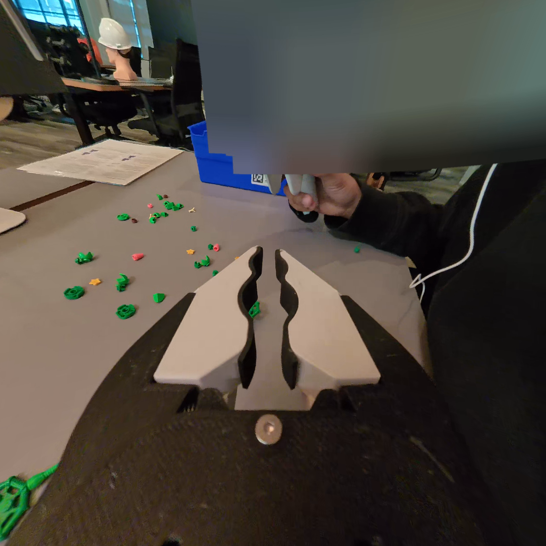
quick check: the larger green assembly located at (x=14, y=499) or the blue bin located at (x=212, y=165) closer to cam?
The larger green assembly

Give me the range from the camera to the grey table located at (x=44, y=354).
Approx. 19.0 cm

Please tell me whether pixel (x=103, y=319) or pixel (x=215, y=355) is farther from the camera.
Pixel (x=103, y=319)

